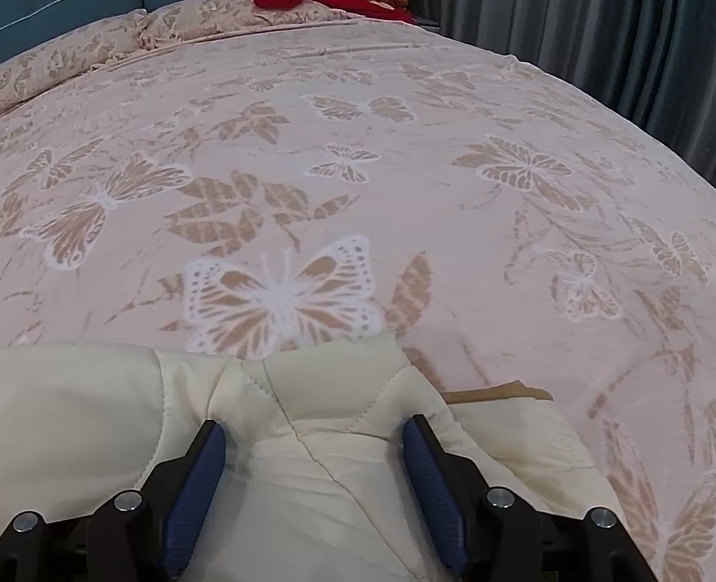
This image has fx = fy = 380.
the bed at <372, 176> distance from viewpoint = 27.8 centimeters
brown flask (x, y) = no brown flask in view
